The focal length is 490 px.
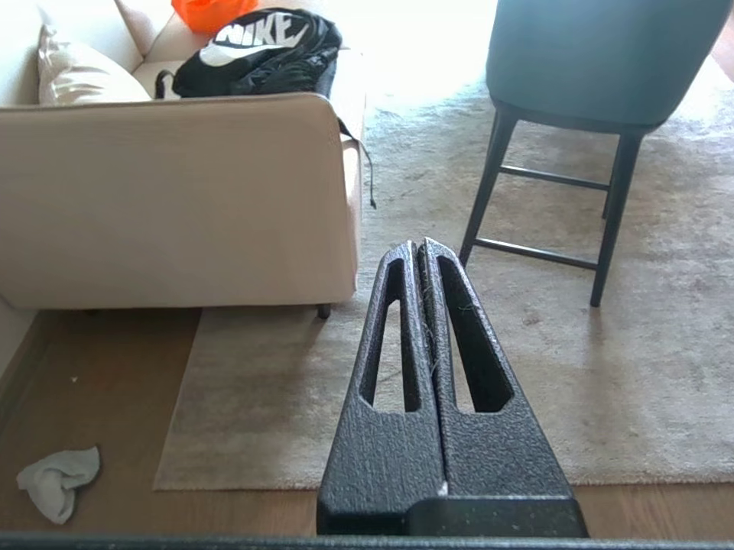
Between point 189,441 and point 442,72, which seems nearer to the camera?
point 189,441

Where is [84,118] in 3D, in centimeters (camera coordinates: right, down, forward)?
(-46.1, -25.6, 81.1)

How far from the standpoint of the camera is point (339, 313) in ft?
4.343

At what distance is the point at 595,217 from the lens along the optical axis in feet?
4.941

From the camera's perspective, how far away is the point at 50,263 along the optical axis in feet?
3.534

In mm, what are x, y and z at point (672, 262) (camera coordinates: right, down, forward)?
(870, -36, 1377)

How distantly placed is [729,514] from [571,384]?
0.380 meters

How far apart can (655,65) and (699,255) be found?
770 mm

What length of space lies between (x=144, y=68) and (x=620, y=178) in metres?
1.297

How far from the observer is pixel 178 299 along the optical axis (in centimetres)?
116.7

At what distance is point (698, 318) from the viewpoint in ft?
4.107

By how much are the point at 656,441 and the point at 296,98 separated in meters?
1.024

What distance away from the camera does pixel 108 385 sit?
123.1 cm

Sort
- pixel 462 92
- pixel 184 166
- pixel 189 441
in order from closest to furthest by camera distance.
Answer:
pixel 184 166 < pixel 189 441 < pixel 462 92

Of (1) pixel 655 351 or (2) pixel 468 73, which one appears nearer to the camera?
(1) pixel 655 351

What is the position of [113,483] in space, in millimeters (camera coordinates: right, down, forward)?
(-550, 454, 1074)

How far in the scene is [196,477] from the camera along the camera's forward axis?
3.492 ft

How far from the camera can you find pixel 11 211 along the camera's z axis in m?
0.966

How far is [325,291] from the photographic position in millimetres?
1141

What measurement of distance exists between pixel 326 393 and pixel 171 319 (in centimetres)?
49.4

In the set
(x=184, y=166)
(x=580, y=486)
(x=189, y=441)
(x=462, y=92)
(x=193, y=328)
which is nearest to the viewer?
(x=184, y=166)

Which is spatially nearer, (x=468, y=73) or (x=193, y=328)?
(x=193, y=328)

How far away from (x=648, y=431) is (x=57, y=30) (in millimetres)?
1597
